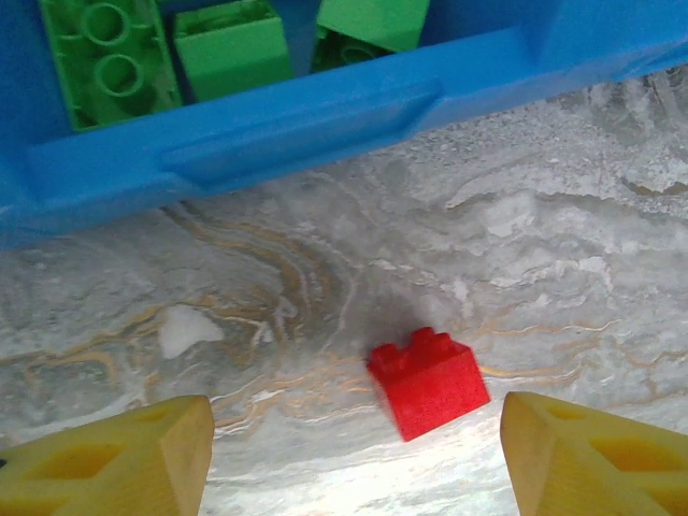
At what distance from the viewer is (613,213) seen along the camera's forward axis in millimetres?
179

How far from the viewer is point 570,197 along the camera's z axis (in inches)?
6.93

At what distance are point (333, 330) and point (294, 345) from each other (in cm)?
1.6

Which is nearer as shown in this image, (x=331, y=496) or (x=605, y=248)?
(x=331, y=496)

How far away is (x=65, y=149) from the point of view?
0.312 ft

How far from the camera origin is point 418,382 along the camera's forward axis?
0.132 metres

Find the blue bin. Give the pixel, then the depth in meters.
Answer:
[302,129], 0.108 meters

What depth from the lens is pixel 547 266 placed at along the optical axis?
6.84 inches

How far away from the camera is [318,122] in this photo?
0.107m

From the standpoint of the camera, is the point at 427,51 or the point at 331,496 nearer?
the point at 427,51

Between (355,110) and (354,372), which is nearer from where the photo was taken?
(355,110)

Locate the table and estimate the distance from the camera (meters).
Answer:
(559, 238), 0.175 meters

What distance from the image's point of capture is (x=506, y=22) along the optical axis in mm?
118

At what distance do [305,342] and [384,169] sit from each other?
73mm

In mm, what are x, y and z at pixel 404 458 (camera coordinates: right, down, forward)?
(21, 77, 162)

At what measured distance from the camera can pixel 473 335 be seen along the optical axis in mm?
168

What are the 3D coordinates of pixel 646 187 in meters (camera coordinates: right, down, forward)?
(0.129, -0.031, 0.182)

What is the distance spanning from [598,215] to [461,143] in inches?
2.65

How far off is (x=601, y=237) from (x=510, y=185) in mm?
47
